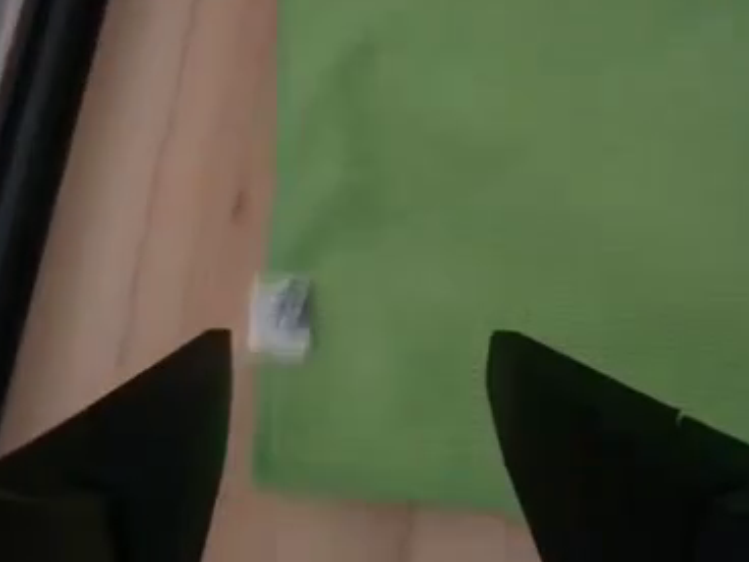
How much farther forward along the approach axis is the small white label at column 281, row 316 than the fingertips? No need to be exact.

8 cm

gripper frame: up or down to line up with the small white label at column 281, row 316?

Down

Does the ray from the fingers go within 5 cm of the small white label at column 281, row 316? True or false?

True

